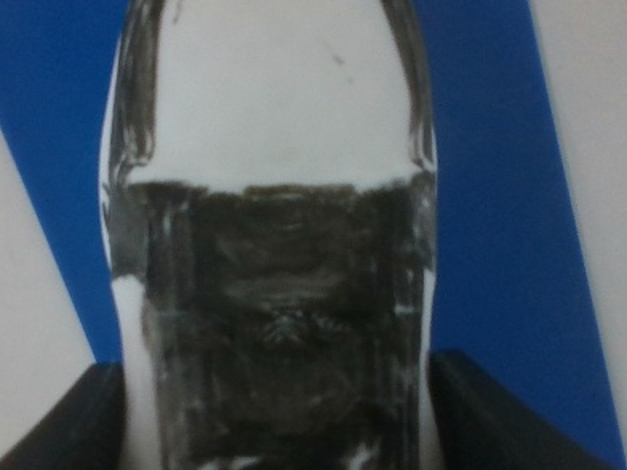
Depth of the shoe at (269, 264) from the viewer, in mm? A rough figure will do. 90 millimeters
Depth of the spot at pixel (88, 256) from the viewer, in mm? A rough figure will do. 129 millimeters
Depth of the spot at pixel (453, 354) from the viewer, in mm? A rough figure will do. 126 millimeters
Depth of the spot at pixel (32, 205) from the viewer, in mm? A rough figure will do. 126 millimeters
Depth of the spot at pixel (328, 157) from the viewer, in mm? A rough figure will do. 93 millimeters
